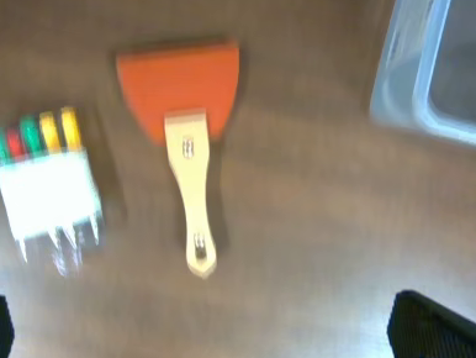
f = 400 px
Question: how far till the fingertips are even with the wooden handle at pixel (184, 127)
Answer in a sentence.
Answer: The forward offset of the wooden handle at pixel (184, 127) from the gripper's fingertips along the approach axis is 23.3 cm.

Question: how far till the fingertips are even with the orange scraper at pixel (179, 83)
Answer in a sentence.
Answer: The forward offset of the orange scraper at pixel (179, 83) from the gripper's fingertips along the approach axis is 24.9 cm.

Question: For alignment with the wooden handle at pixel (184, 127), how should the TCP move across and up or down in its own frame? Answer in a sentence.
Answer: The alignment correction needed for the wooden handle at pixel (184, 127) in the end effector's frame is 1.5 cm left and 3.7 cm down.

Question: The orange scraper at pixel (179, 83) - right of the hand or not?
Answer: No.

